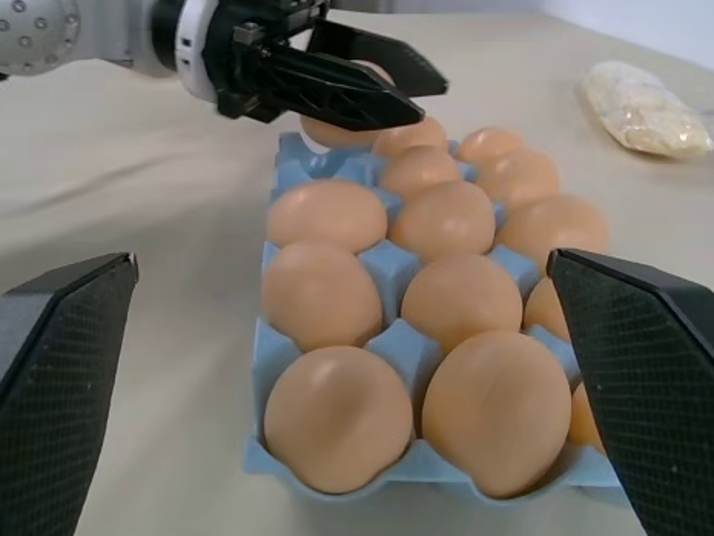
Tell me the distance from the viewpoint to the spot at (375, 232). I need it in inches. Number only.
9.9
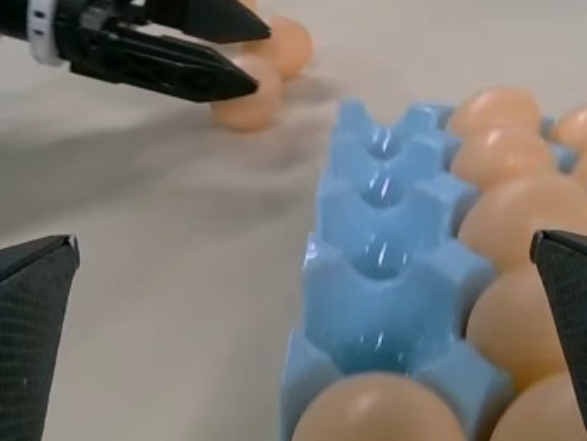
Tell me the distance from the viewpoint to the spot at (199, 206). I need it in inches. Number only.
12.2
